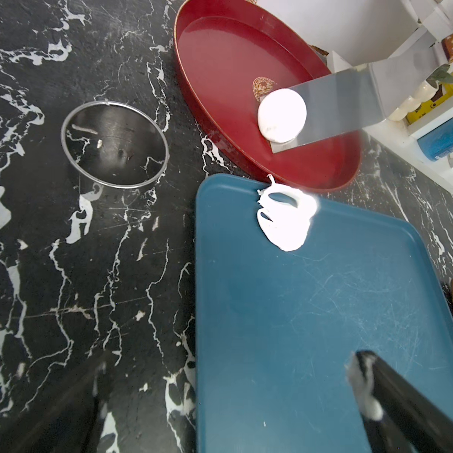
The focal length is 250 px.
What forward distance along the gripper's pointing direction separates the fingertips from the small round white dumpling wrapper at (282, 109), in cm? About 27.6cm.
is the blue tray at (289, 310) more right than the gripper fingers Yes.
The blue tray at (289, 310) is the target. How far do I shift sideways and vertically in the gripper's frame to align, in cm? 5.1cm to the right / 9.1cm down.
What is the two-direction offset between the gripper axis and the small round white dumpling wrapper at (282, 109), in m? 0.058m to the right / 0.062m up.
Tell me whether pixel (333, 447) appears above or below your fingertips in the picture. Below.
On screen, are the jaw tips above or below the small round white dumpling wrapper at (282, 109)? Below.
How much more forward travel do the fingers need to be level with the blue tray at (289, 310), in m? About 0.116m.
